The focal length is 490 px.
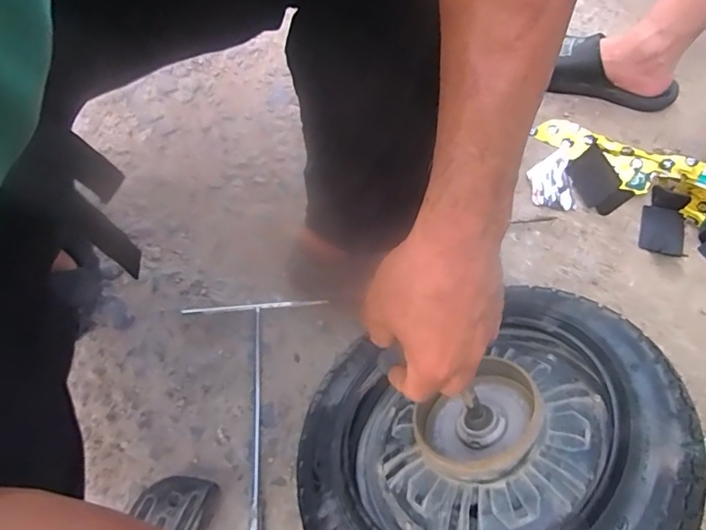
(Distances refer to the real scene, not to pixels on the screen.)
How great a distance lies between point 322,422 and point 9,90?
0.39 metres

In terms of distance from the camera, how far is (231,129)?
32.15 inches

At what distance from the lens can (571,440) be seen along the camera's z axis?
411 mm

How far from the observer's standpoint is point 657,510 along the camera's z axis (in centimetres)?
33.3

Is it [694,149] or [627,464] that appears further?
[694,149]

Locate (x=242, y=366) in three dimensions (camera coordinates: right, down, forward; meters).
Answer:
(-0.138, 0.128, 0.633)

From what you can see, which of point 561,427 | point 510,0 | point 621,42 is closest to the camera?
point 510,0

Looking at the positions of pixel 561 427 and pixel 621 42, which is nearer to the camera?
pixel 561 427

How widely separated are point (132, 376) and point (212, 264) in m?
0.17

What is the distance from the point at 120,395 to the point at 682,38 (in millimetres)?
920

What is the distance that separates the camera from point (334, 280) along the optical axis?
657 mm

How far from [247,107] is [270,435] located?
1.745 feet

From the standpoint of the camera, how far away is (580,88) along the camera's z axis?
797 mm

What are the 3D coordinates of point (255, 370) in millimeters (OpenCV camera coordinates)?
(-120, 132, 628)

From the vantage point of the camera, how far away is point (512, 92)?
241mm

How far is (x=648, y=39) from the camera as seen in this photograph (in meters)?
0.70

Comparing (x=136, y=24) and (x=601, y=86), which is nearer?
(x=136, y=24)

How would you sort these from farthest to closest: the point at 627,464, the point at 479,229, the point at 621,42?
the point at 621,42, the point at 627,464, the point at 479,229

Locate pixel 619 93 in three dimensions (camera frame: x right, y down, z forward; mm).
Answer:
(447, -288, 783)

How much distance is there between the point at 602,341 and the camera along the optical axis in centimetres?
45.4

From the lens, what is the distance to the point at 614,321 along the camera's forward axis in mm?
467

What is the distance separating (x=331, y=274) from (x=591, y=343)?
33.5 centimetres

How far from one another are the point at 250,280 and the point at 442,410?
0.32 meters
